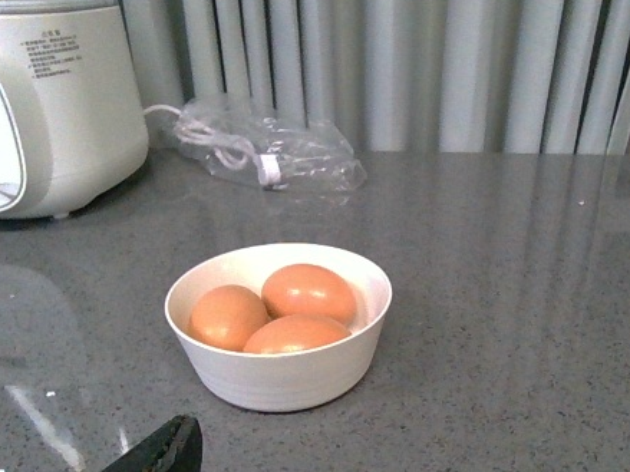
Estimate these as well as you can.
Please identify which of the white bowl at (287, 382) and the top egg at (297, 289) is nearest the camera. Looks like the white bowl.
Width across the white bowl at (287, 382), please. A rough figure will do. About 107 millimetres, judging by the image.
